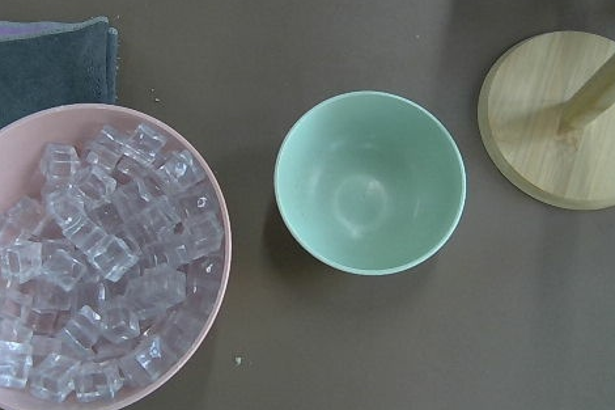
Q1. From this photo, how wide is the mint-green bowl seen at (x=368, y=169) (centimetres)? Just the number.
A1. 13.3

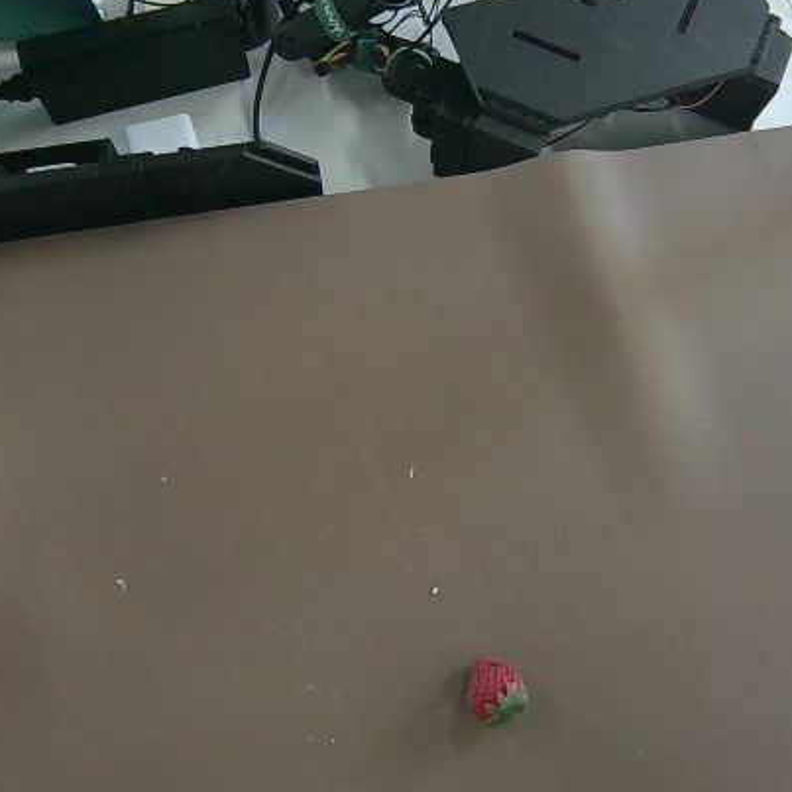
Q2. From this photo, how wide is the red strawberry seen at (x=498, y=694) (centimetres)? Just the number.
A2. 3.6

